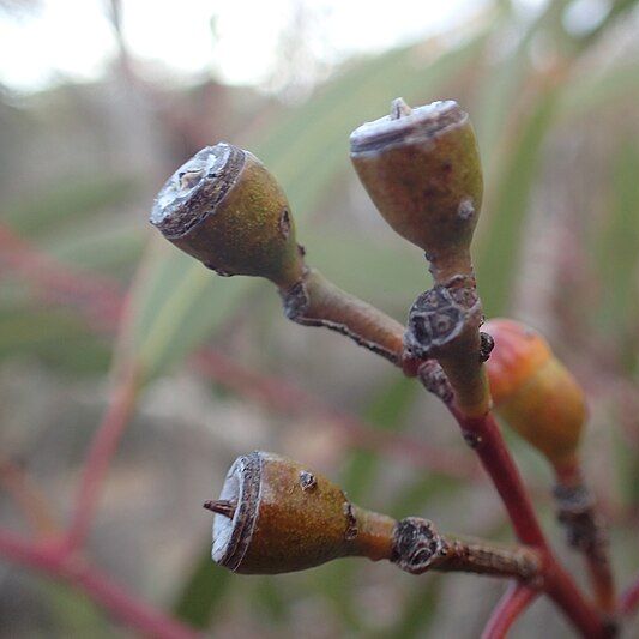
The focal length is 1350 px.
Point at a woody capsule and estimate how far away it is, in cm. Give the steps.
Location: (333, 528)
Opposite edges: (204, 504), (537, 568)
Apparent size = √((537 - 204)² + (568 - 504)²) = 339 px
Physical size ≈ 2.4 cm
Depth = focal length · physical size / apparent size = 1350 · 2.4 / 339 = 9.6 cm
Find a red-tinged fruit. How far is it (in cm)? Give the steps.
Location: (535, 391)
Opposite edges: (496, 319), (574, 466)
Apparent size = √((574 - 496)² + (466 - 319)²) = 166 px
Physical size ≈ 1.4 cm
Depth = focal length · physical size / apparent size = 1350 · 1.4 / 166 = 11.4 cm
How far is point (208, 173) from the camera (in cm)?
9.4
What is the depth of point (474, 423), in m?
0.10
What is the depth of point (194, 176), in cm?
9.4
